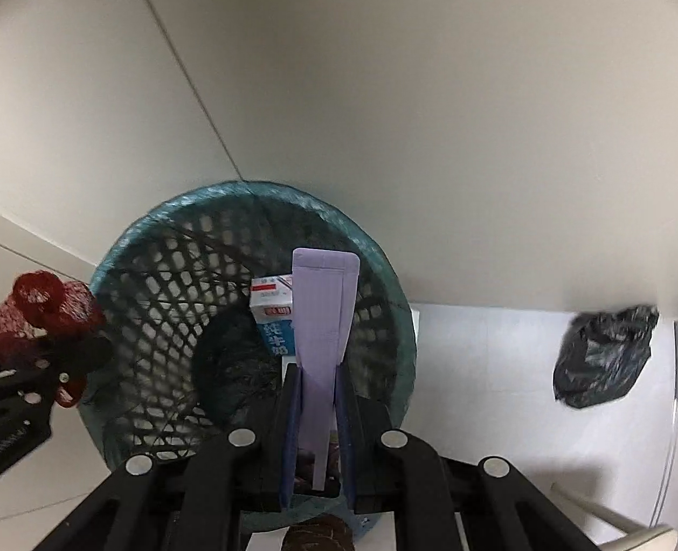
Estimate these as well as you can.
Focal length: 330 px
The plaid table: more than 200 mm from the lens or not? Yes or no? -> No plaid table in view, so I can't say.
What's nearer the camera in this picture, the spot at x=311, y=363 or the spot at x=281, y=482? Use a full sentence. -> Between the spot at x=281, y=482 and the spot at x=311, y=363, the nearer to the camera turns out to be the spot at x=281, y=482.
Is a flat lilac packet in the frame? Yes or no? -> yes
